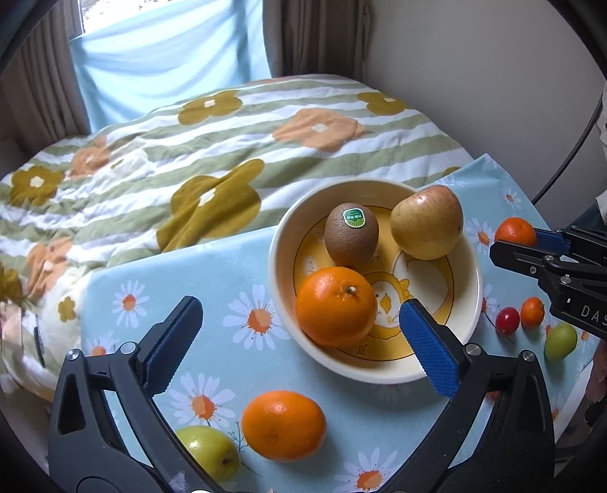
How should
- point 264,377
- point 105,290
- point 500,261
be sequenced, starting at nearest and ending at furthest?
1. point 500,261
2. point 264,377
3. point 105,290

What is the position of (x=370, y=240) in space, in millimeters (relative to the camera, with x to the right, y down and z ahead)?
(58, 8, 192)

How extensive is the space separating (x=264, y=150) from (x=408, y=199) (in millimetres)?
509

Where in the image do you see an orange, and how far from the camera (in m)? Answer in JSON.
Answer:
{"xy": [336, 307], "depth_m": 0.139}

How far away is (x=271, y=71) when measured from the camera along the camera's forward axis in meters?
1.101

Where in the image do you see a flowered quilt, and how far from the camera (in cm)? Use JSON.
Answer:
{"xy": [228, 152], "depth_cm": 61.3}

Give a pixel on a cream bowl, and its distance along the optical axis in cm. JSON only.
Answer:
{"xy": [281, 235], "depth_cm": 19.6}

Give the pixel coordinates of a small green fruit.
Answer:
(560, 341)

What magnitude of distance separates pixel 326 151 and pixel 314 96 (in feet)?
1.333

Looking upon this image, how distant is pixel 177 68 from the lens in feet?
2.946

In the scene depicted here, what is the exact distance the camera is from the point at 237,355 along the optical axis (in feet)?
0.553

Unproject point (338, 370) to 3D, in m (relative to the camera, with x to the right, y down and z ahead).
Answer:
(0.024, 0.091, 0.133)

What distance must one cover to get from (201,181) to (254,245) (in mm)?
403

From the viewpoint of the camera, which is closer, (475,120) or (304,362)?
(304,362)

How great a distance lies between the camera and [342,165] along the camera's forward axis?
580 mm

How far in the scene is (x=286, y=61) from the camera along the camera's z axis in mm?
1057

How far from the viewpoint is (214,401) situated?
143 millimetres

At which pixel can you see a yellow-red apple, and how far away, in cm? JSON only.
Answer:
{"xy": [427, 226], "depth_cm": 16.8}

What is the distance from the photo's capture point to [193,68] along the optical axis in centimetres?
94.5

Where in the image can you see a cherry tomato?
[507,321]

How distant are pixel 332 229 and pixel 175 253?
167 mm

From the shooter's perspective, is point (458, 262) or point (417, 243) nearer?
point (417, 243)

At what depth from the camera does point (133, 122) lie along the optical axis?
71.8 cm
